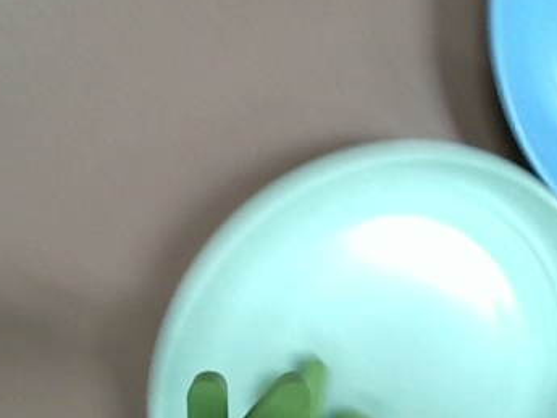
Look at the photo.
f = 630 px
what depth is the spot at (352,289) at
Reply in plain English. Answer: The spot at (352,289) appears at a camera distance of 10.2 inches.
Along the viewing direction, how far away is the spot at (178,79)? Reply in plain English. Answer: From where the picture was taken, the spot at (178,79) is about 9.5 inches away.
I want to know how far the spot at (115,45) is from the camera. Reply in plain English. Answer: The range from the camera to the spot at (115,45) is 9.2 inches.
Quick one: depth of the spot at (393,357)? Reply in plain English. Answer: The distance from the camera to the spot at (393,357) is 10.4 inches.
Give me the range from the camera to the spot at (368,252). Reply in plain English. Answer: The range from the camera to the spot at (368,252) is 10.1 inches.
